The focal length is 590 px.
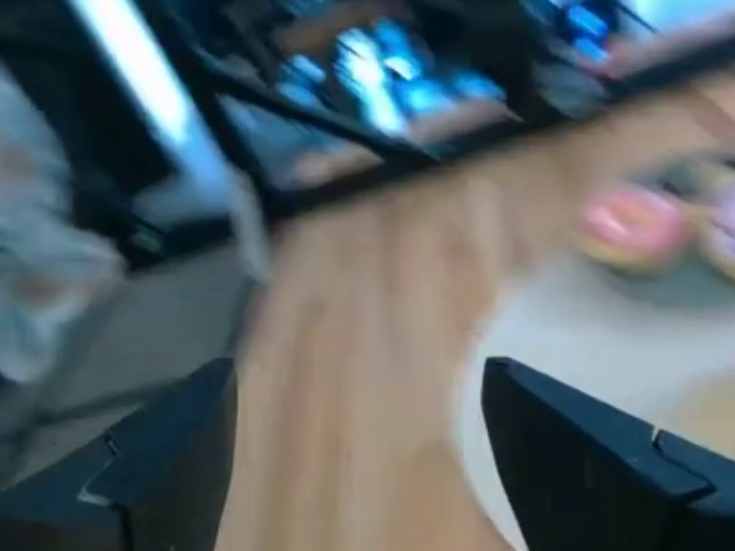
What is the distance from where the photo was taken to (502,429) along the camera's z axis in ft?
0.338

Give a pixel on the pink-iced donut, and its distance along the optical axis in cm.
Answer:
(629, 226), 49.2 cm

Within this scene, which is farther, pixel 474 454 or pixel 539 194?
pixel 539 194

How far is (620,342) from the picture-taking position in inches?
18.20

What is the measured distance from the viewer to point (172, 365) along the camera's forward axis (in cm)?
68.0

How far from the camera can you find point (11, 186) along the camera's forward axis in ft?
8.102

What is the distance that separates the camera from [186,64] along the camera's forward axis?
71.9 cm

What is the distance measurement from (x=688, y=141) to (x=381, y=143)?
35.1 centimetres

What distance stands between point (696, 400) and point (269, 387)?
1.189 feet

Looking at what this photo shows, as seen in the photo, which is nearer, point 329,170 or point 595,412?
point 595,412

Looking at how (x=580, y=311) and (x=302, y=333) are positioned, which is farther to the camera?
(x=302, y=333)

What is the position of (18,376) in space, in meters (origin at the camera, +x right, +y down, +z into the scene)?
(-1.604, 0.465, 2.553)

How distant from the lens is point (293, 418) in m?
0.536

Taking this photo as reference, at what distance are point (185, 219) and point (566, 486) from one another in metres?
0.869

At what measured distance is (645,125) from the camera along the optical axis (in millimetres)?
663

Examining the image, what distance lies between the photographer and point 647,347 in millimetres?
449

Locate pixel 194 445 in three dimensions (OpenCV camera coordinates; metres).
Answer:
(-0.022, 0.022, 0.073)

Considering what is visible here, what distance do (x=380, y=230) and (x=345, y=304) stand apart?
5.03 inches
